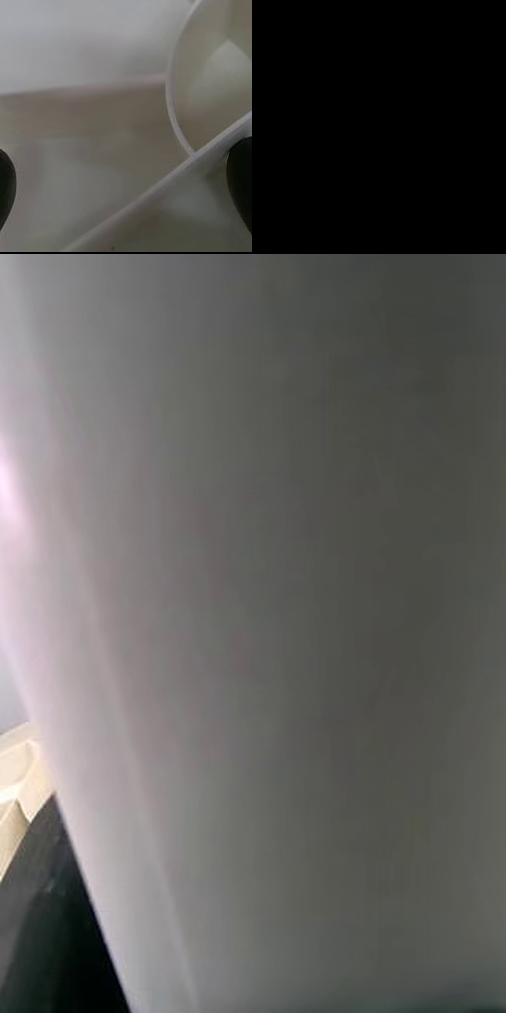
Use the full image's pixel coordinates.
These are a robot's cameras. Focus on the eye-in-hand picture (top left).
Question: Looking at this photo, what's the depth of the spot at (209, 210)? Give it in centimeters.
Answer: 10.2 centimeters

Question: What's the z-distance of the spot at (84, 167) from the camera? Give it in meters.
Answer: 0.116 meters

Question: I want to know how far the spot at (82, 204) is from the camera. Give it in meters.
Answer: 0.108 meters

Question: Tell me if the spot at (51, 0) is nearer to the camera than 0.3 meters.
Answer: yes

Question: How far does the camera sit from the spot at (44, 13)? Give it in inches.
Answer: 5.8 inches

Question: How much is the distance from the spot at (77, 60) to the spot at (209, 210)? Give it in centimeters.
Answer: 6.6 centimeters

